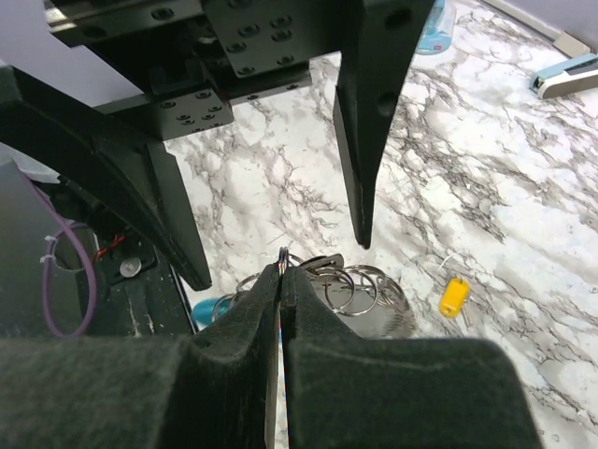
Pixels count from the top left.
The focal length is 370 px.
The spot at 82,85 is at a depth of 65.8 centimeters.
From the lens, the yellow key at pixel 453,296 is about 41.6 centimeters away.
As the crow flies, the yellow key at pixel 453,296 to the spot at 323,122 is 33.5 centimeters.
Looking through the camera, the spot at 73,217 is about 46.2 centimeters away.
